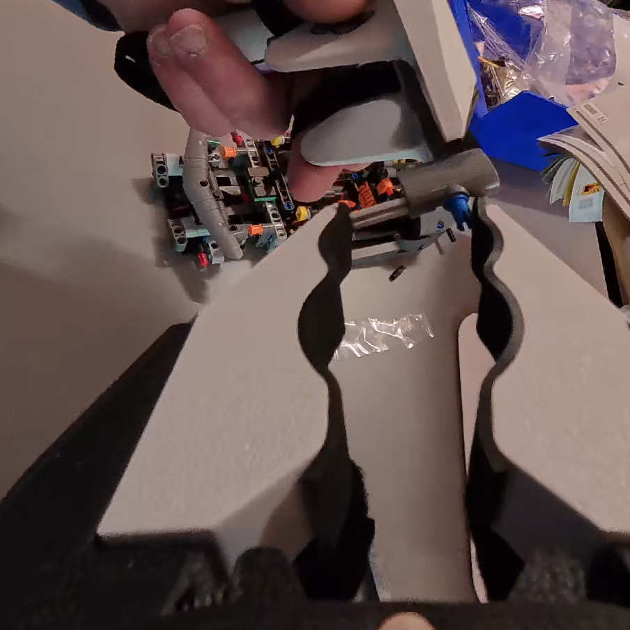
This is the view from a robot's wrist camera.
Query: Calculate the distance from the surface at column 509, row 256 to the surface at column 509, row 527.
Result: 51 mm
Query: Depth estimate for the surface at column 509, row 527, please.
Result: 74 mm
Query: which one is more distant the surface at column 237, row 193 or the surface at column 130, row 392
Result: the surface at column 237, row 193
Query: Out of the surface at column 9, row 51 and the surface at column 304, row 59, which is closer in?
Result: the surface at column 304, row 59
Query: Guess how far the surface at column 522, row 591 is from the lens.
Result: 59 mm
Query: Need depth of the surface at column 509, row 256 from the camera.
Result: 104 mm
